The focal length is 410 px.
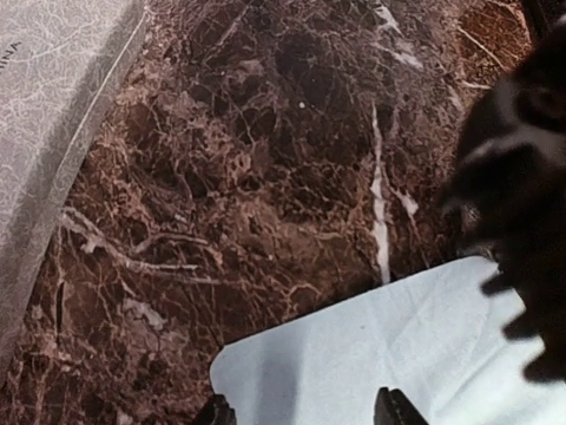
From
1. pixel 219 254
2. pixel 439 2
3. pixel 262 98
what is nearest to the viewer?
pixel 219 254

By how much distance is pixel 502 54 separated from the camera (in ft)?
0.67

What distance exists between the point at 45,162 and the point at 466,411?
17.5cm

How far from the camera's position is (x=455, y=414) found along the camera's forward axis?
136 millimetres

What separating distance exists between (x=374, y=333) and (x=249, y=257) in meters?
0.05

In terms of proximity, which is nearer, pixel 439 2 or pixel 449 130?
pixel 449 130

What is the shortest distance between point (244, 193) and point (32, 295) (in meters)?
0.09

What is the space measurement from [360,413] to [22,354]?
0.12 meters

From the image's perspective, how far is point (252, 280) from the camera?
0.14m

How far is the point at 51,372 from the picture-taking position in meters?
0.12

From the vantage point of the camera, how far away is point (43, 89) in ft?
0.36

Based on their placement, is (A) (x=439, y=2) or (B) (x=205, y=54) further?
(A) (x=439, y=2)

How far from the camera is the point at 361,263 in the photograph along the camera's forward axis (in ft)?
0.49

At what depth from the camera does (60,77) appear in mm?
111

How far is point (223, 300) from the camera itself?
13.5 centimetres

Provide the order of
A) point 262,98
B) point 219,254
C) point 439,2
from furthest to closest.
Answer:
1. point 439,2
2. point 262,98
3. point 219,254

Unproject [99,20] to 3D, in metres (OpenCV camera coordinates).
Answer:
(-0.065, -0.066, 0.120)

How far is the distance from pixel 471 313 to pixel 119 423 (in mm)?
138

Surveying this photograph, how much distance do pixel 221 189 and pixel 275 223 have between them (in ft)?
0.08

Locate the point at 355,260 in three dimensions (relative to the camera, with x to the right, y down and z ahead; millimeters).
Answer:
(27, 18, 148)

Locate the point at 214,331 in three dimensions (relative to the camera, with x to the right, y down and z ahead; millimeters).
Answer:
(-23, 40, 131)

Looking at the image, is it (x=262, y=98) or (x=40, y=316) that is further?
(x=262, y=98)

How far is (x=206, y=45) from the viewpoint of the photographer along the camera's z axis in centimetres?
16.5
